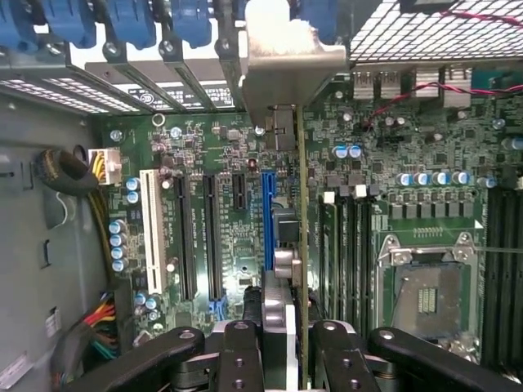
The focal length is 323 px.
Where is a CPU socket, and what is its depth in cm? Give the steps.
Location: (425, 297)
Endpoints: (375, 286), (476, 286)
Size in the image = 476 - 375 = 101 px
Physical size ~ 7.7 cm
Depth = focal length * physical size / size in the image = 323 * 7.7 / 101 = 24.6 cm
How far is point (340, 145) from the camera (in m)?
0.227
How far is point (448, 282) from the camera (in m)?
0.236
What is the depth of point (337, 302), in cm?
23.7
